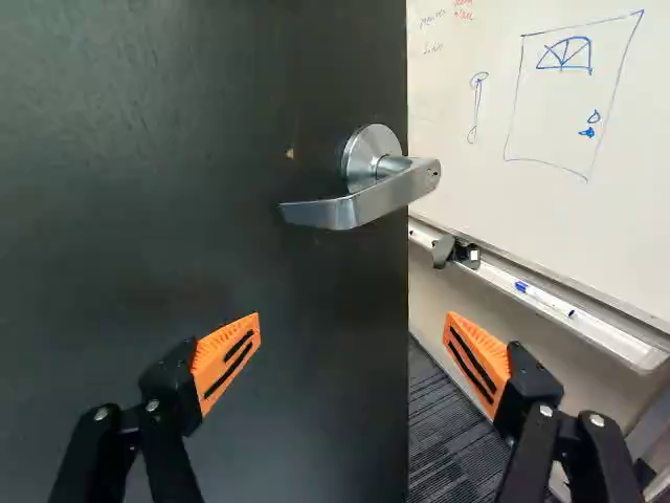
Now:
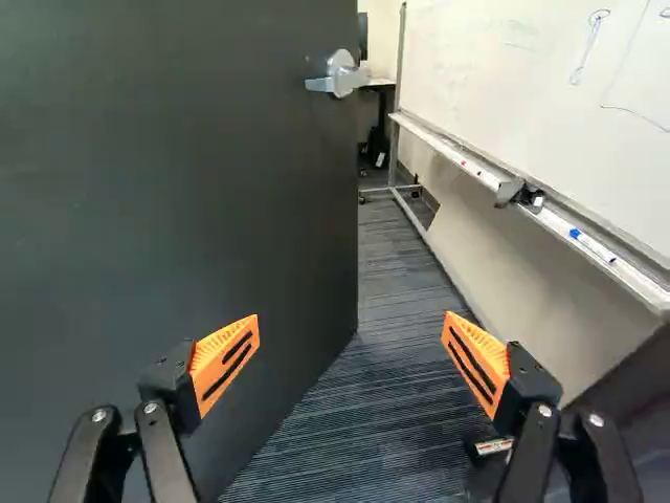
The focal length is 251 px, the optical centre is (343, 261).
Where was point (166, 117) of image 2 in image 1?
out of view
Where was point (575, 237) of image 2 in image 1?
[522, 290]
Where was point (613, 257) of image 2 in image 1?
[572, 309]
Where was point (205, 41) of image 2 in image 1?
out of view
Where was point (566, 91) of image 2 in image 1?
[468, 150]
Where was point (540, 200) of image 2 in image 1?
[476, 254]
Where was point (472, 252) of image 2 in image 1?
[428, 306]
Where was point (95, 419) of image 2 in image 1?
on the gripper
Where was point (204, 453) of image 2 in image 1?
out of view
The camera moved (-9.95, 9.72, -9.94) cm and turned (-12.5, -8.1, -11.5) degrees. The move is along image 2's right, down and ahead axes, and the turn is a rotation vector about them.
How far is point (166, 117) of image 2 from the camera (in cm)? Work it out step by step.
In image 1: out of view, so can't triangulate
Estimated depth ≈ 31.7 cm
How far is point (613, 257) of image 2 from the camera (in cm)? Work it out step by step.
In image 1: (572, 309)
Lens distortion: too large to triangulate
Estimated depth ≈ 53.7 cm
